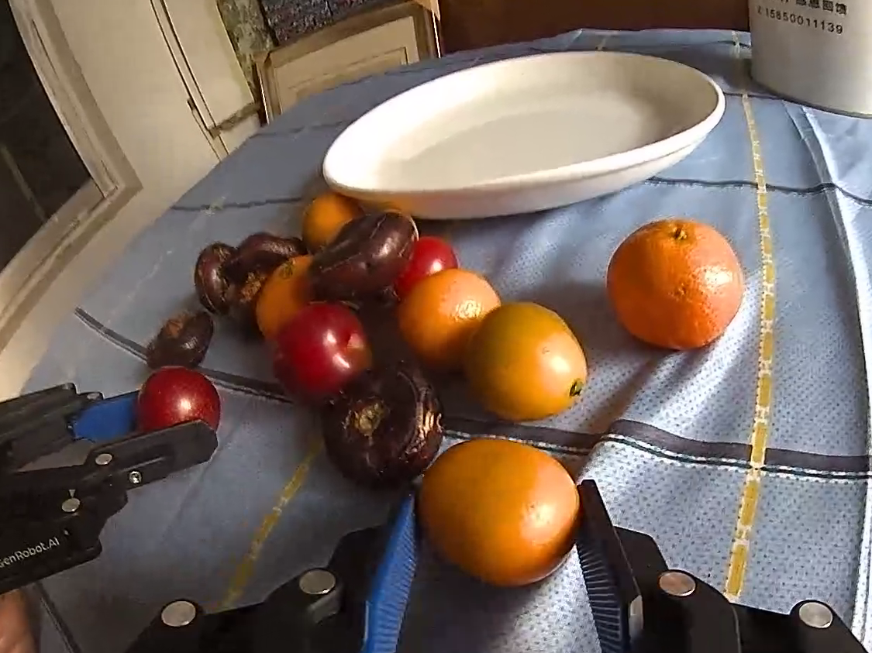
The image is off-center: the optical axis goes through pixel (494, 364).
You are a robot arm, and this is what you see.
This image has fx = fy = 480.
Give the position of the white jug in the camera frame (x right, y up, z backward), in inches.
(10.1, 9.4, -9.2)
